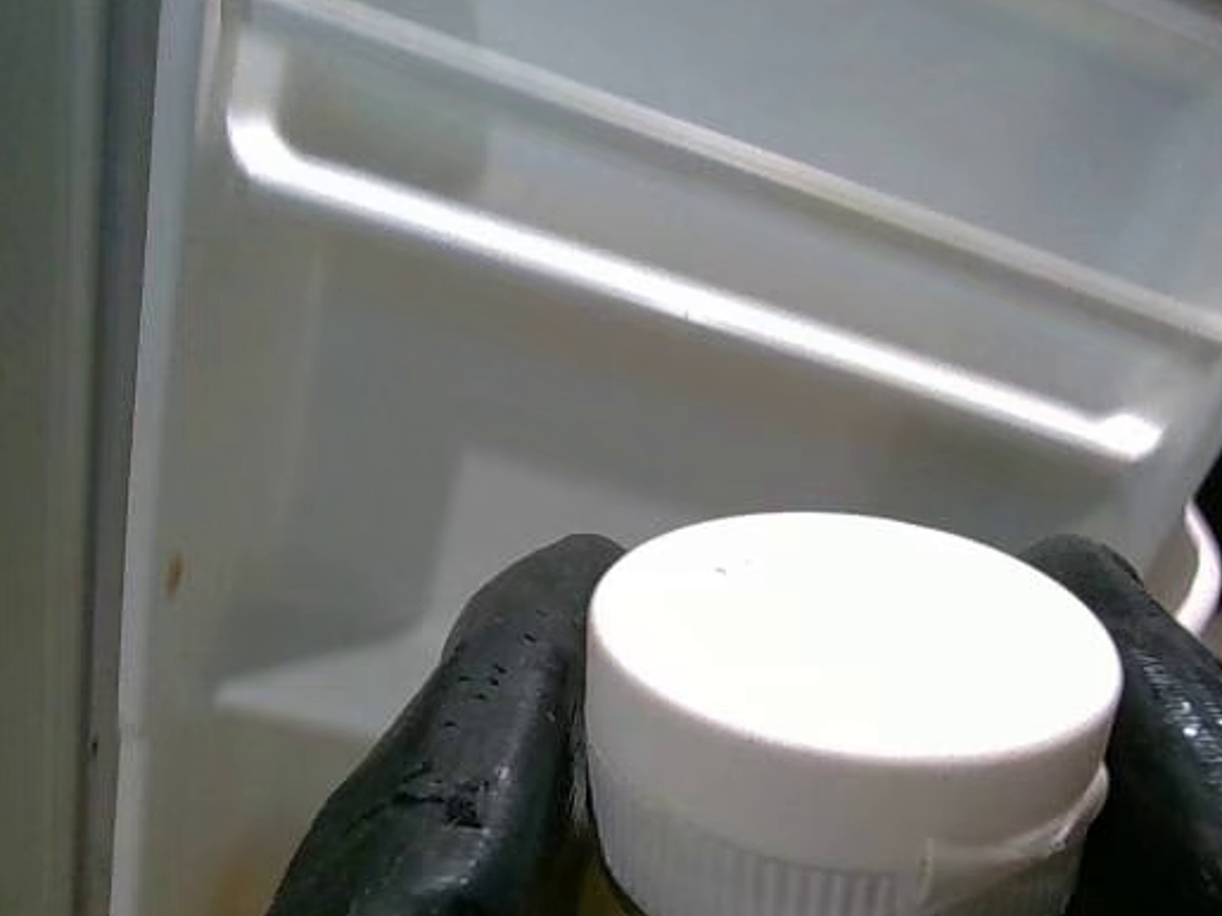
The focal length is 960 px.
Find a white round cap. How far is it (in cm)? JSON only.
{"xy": [850, 713], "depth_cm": 5.8}
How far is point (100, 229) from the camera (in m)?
0.368
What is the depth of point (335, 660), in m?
0.405
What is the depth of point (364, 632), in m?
0.411
